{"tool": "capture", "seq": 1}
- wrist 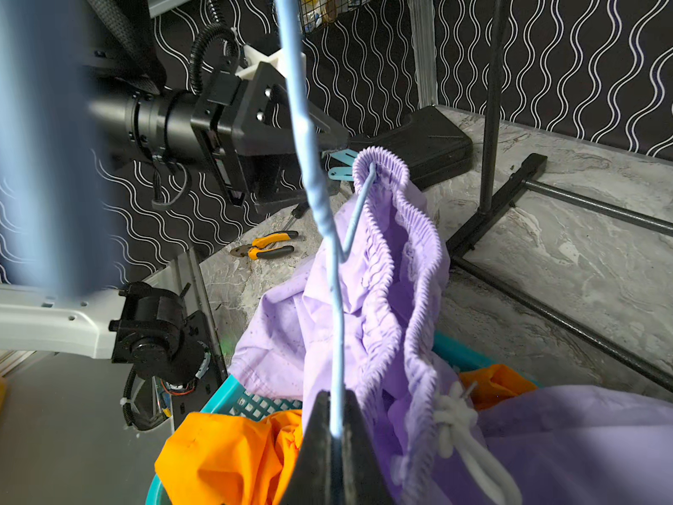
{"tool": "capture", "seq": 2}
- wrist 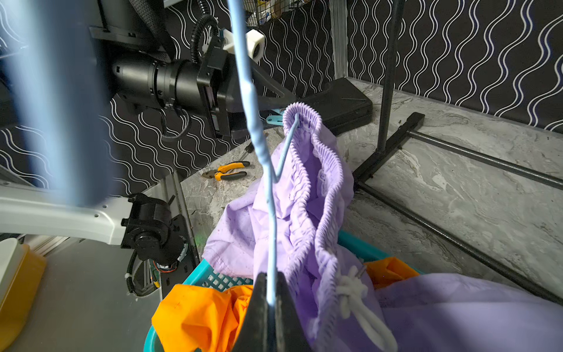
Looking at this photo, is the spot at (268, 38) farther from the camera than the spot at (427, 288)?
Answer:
yes
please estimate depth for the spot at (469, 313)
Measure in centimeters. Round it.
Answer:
approximately 16cm
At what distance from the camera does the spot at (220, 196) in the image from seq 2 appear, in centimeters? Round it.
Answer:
approximately 54cm
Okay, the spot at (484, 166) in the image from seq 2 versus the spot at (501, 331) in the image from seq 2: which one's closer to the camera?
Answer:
the spot at (501, 331) in the image from seq 2
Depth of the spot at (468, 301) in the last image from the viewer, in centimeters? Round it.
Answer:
approximately 17cm
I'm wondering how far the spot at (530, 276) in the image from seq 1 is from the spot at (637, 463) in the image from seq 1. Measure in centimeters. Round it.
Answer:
approximately 27cm
